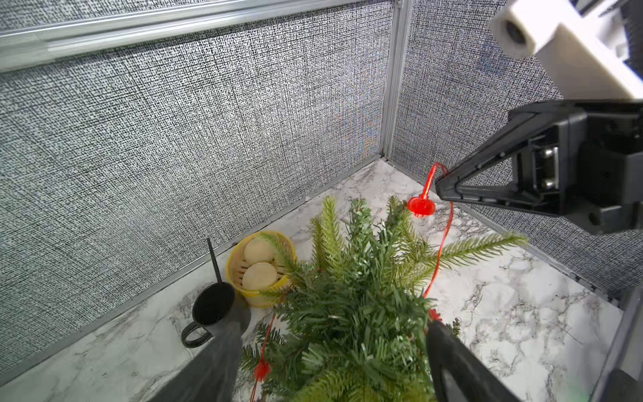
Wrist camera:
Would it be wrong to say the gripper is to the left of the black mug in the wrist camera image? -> yes
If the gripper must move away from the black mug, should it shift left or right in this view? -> right
